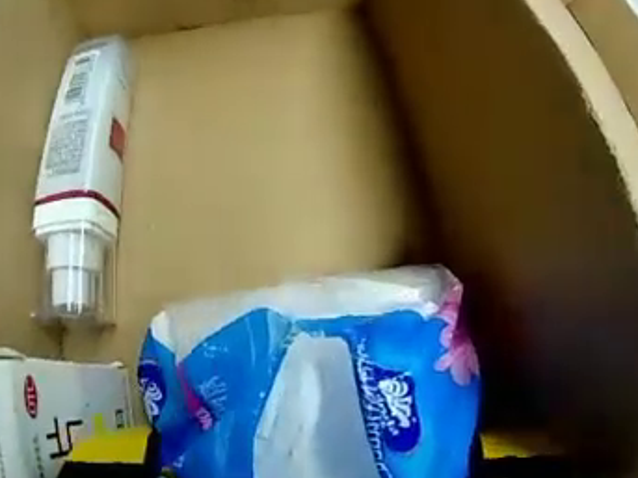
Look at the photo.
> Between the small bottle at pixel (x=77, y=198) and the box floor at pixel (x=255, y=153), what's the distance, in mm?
roughly 70 mm
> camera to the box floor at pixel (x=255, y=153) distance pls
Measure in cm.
roughly 14.9 cm
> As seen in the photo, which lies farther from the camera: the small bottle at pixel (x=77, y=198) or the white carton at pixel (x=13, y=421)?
the small bottle
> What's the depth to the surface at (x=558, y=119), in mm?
roughly 69 mm
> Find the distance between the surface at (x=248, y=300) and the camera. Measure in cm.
roughly 8.6 cm
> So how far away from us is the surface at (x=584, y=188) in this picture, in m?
roughly 0.065 m
